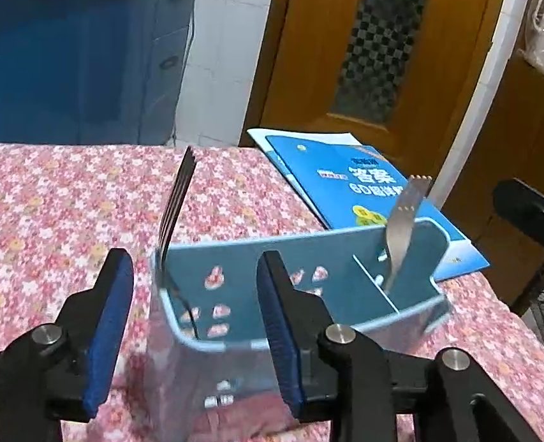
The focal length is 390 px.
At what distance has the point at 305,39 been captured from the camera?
1.255m

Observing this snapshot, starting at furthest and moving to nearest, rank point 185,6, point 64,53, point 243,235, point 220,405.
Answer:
point 185,6 → point 64,53 → point 243,235 → point 220,405

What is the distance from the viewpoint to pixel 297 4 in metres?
1.177

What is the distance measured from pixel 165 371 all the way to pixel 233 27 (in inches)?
56.62

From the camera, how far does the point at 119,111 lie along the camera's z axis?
0.995m

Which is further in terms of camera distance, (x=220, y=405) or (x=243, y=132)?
(x=243, y=132)

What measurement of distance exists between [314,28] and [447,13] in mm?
525

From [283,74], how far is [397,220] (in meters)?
1.207

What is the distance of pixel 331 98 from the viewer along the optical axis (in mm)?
1409

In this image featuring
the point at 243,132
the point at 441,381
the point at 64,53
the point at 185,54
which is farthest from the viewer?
the point at 243,132

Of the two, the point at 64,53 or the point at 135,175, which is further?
the point at 64,53

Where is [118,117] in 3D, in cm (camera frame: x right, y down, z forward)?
(-42.4, -28.6, 100.6)

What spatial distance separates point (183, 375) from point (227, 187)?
0.933 feet

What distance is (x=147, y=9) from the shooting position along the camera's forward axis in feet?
3.024

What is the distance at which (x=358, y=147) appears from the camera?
1.967 feet

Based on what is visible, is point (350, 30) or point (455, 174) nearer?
point (350, 30)

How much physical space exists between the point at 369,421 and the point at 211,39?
1535mm

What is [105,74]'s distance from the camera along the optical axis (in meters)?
0.838

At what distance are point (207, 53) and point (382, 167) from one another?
1114 millimetres

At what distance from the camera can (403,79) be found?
1.362m

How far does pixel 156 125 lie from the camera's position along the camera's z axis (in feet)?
4.464

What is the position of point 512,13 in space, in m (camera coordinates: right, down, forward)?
(0.970, -0.723, 1.145)

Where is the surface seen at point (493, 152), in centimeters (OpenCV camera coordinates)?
(81.6, -21.0, 125.3)
